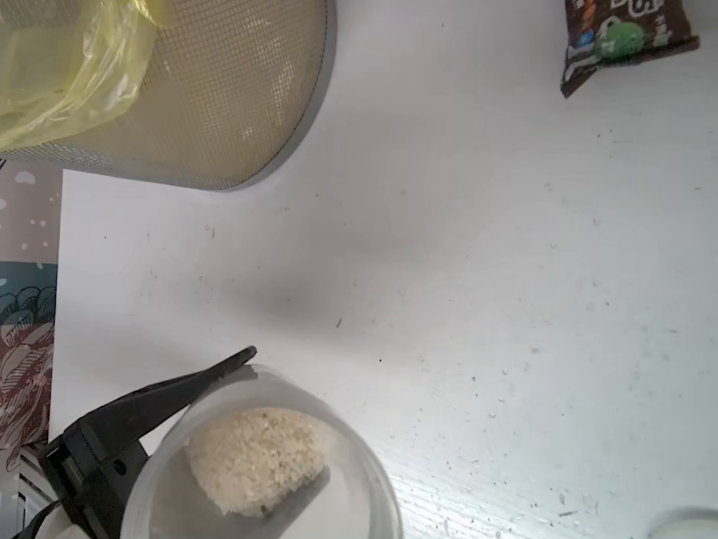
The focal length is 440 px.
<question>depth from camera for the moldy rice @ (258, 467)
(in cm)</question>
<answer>18 cm</answer>
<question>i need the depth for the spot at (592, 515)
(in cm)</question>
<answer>30 cm</answer>
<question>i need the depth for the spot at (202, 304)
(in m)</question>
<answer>0.43 m</answer>
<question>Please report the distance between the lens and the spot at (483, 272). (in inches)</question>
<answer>13 in</answer>
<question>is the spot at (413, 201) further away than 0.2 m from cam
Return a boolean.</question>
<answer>true</answer>
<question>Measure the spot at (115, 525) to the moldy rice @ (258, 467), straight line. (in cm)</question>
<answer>7 cm</answer>
